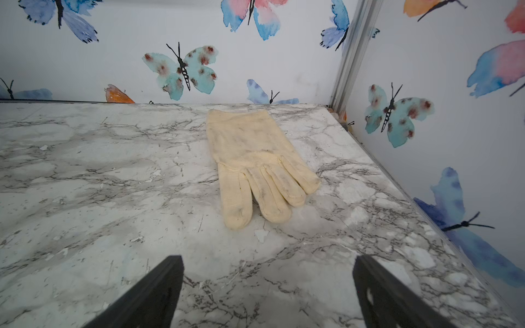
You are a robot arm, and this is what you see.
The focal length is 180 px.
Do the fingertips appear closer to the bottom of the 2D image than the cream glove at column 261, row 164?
yes
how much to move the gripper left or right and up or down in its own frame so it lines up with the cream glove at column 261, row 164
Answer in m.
left 0.005, then down 0.032
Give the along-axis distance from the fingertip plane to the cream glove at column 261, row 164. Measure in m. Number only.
0.172
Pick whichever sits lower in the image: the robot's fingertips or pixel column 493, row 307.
pixel column 493, row 307
